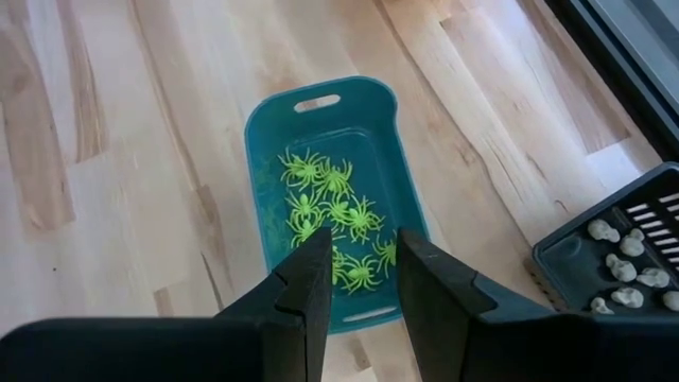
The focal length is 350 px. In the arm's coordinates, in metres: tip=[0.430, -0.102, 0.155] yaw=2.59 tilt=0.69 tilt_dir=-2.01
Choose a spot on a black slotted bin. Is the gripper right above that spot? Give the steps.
Black slotted bin: at (569, 270)
Where the gripper would land: (370, 278)
Offset right in the image ~ 0.143 m
Offset up in the image ~ 0.006 m
Image right, in the arm's axes = (cos(yaw), sin(yaw)) = (cos(2.59), sin(2.59)) = (-0.852, 0.524)
Image up, in the arm's axes = (-sin(yaw), cos(yaw)) = (-0.524, -0.852)
Move = offset right * image right + offset up * image up = 0.143 * (-0.852, 0.524) + 0.006 * (-0.524, -0.852) = (-0.125, 0.070) m
New position = tip + move = (0.430, -0.102) + (-0.125, 0.070) = (0.305, -0.032) m
Length of the move = sqrt((-0.125)**2 + 0.070**2) = 0.143 m
Lined up (within 0.02 m)? 0.143 >= 0.02, so no
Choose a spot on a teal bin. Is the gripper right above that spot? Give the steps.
Teal bin: at (345, 131)
Where the gripper would land: (370, 278)
Offset right in the image ~ -0.018 m
Offset up in the image ~ 0.115 m
Image right, in the arm's axes = (cos(yaw), sin(yaw)) = (cos(2.59), sin(2.59)) = (-0.852, 0.524)
Image up, in the arm's axes = (-sin(yaw), cos(yaw)) = (-0.524, -0.852)
Move = offset right * image right + offset up * image up = -0.018 * (-0.852, 0.524) + 0.115 * (-0.524, -0.852) = (-0.045, -0.107) m
New position = tip + move = (0.430, -0.102) + (-0.045, -0.107) = (0.385, -0.209) m
Length of the move = sqrt((-0.045)**2 + (-0.107)**2) = 0.116 m
Lined up (within 0.02 m)? 0.116 >= 0.02, so no
